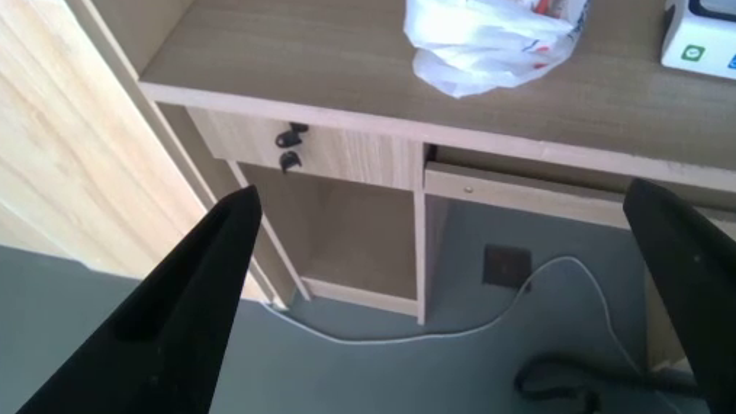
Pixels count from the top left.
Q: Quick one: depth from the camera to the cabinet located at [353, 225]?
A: 111.4 centimetres
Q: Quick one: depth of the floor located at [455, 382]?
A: 103.4 centimetres
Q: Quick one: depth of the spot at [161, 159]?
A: 66.5 centimetres
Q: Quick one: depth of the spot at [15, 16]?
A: 49.9 centimetres
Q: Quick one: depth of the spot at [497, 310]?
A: 111.1 centimetres
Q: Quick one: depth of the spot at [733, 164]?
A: 43.6 centimetres
